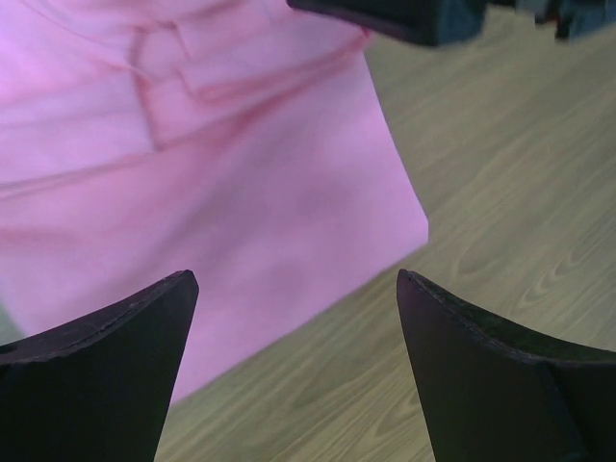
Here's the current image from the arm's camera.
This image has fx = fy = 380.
**Question:** How much space is there between your fingertips and the pink cloth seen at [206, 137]?
**Answer:** About 10.4 cm straight-line.

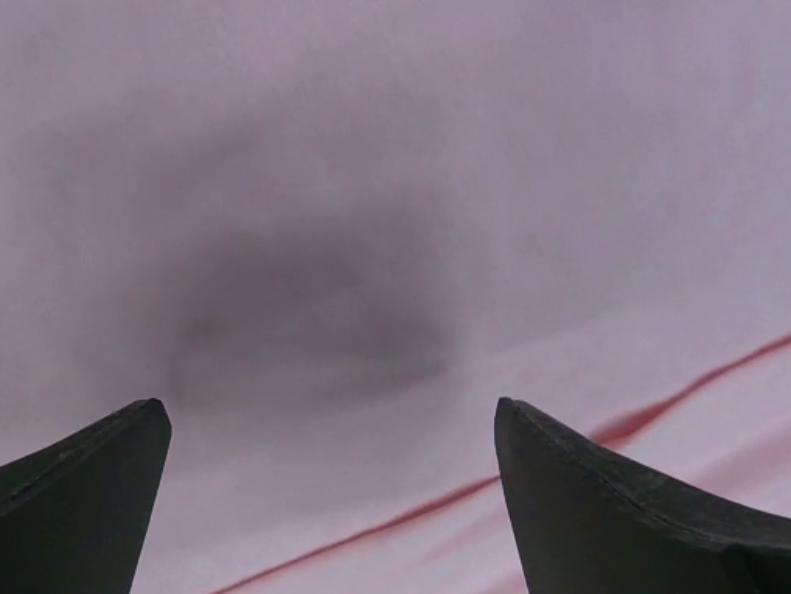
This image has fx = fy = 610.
**Question:** How much space is there between your fingertips and the pink cloth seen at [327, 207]?
**Answer:** About 4.9 cm straight-line.

